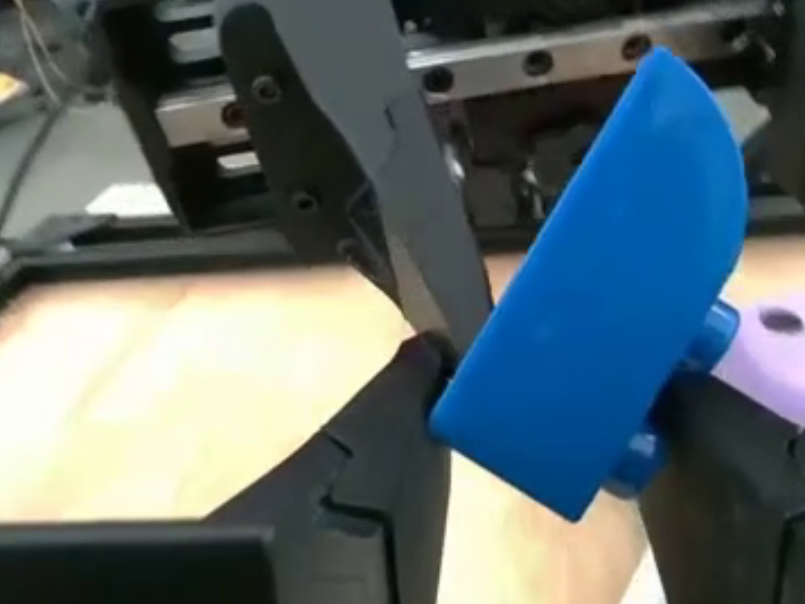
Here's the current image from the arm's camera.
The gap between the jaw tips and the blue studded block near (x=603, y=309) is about 3 cm.
